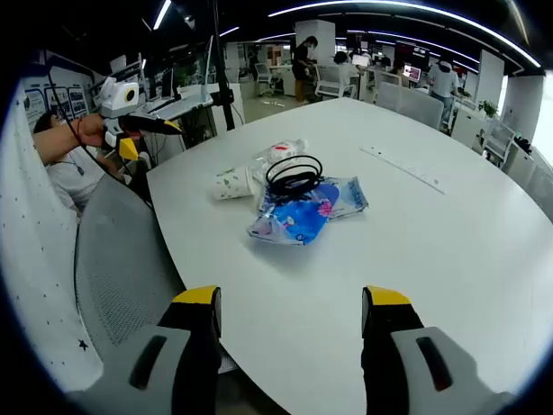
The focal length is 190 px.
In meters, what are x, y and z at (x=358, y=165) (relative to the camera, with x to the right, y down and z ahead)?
(0.217, -0.112, 0.461)

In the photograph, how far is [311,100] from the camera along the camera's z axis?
11.176 ft

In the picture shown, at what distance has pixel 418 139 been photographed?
57.3cm

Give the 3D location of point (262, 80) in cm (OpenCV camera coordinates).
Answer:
(-40.6, -328.1, 413.2)

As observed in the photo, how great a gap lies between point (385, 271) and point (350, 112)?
2.577 ft

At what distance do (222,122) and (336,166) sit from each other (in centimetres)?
198.8

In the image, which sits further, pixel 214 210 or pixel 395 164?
pixel 395 164

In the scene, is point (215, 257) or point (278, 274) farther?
point (215, 257)

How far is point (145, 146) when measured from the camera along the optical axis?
59.65 inches

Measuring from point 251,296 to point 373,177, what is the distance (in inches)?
14.90

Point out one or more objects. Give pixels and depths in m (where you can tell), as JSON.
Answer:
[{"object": "grey mesh chair", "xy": [124, 264]}, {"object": "cup", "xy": [232, 183], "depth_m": 0.368}]

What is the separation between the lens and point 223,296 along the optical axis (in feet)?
0.84

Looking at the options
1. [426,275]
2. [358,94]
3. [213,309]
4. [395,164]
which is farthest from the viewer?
[358,94]

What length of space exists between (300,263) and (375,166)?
0.34 meters

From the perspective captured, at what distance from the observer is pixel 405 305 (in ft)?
0.23

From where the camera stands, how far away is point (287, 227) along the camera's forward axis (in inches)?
11.47

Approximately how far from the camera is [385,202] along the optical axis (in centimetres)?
35.7

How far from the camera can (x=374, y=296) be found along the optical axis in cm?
8.9
